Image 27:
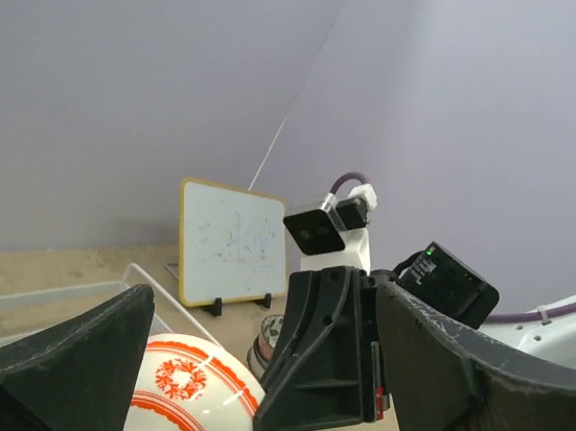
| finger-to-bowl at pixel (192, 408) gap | 9.3 cm |
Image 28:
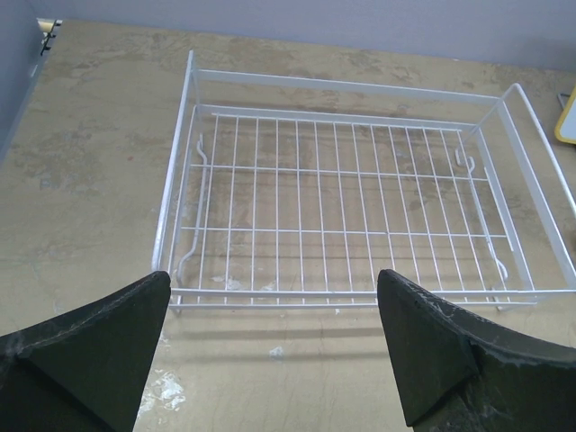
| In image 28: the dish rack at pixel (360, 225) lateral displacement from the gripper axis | right 9.8 cm |
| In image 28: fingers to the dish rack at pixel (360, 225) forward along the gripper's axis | 22.3 cm |
